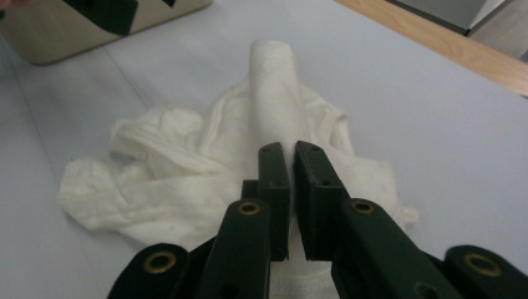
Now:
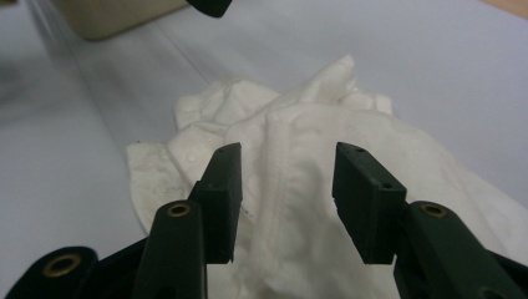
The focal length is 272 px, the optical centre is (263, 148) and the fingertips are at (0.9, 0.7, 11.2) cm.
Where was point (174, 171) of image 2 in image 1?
[103, 189]
